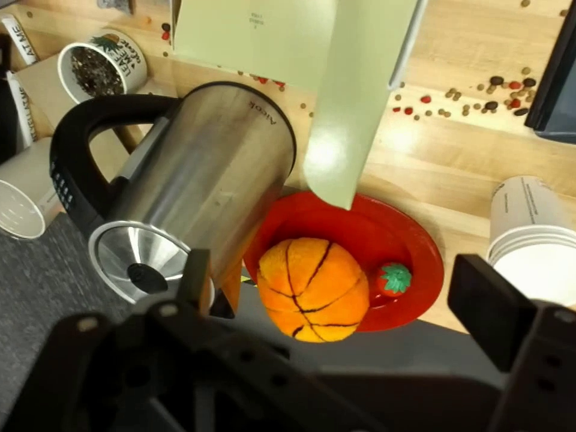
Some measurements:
Q: Between the red plate at pixel (406, 240) and the orange pumpkin at pixel (314, 291), what's the distance?
a) 24.3 centimeters b) 6.6 centimeters c) 46.5 centimeters d) 12.7 centimeters
A: d
Q: Is the red plate at pixel (406, 240) in excess of 27 centimeters from the lens?
a) Yes b) No
A: a
Q: I'd like to know the distance between the surface at (124, 55) and the surface at (177, 105).
a) 15.6 centimeters b) 7.3 centimeters
A: b
Q: Estimate depth: the orange pumpkin at pixel (314, 291).
a) 31.5 centimeters b) 18.9 centimeters c) 52.5 centimeters
A: c
Q: When you look at this photo, can you tell me which of the two, the surface at (471, 72) or the surface at (329, 81), is positioned farther away from the camera that took it?
a) the surface at (329, 81) b) the surface at (471, 72)
A: b
Q: What's the length of the vector from the surface at (432, 209) to the surface at (471, 72)?
a) 15.9 centimeters b) 29.2 centimeters
A: a
Q: Would you say the surface at (302, 203) or the surface at (51, 305) is farther from the camera?
a) the surface at (302, 203) b) the surface at (51, 305)
A: b
Q: If I'm looking through this camera, how far away is the surface at (124, 55)?
a) 17.9 centimeters b) 11.3 centimeters c) 28.3 centimeters d) 44.9 centimeters
A: d
